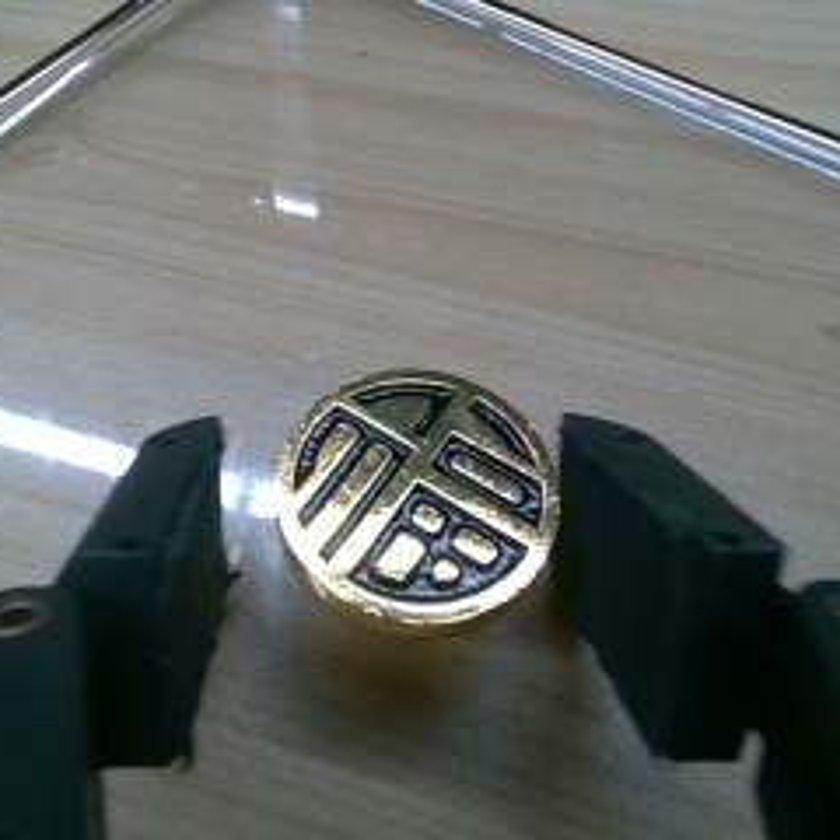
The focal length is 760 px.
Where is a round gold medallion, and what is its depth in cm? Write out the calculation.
Pixel: (414, 463)
Edges: (318, 406), (514, 601)
Size in pixels = √((514 - 318)² + (601 - 406)²) = 276 px
Physical size ≈ 3.0 cm
Distance = focal length × physical size / size in pixels = 760 × 3.0 / 276 = 8.3 cm
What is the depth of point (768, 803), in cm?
6.8
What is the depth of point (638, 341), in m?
0.135
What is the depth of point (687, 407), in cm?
12.8
